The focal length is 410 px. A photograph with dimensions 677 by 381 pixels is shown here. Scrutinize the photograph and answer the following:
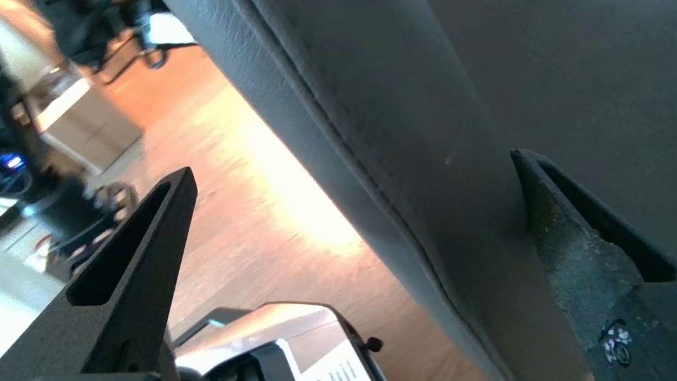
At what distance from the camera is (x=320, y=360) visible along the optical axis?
605 millimetres

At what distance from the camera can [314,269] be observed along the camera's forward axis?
103.6cm

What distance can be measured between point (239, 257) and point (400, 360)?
0.61 metres

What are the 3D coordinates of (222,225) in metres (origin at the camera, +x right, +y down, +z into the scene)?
(-0.390, 0.117, 1.360)

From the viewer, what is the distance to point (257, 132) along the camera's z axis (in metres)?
1.63

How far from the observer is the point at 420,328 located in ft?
2.65

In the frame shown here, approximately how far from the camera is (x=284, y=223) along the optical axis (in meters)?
1.20

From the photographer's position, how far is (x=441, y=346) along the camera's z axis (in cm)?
77.2

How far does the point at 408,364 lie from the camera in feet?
2.53

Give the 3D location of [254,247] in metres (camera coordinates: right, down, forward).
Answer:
(-0.251, 0.169, 1.210)

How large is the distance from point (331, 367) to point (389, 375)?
9.32 inches

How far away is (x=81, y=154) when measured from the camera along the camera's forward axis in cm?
219.4

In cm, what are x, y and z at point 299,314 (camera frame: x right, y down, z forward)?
(-6.5, 20.2, 67.0)

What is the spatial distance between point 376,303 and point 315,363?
0.30 metres

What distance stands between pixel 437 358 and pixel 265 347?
317mm

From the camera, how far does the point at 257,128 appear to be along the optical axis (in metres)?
1.65
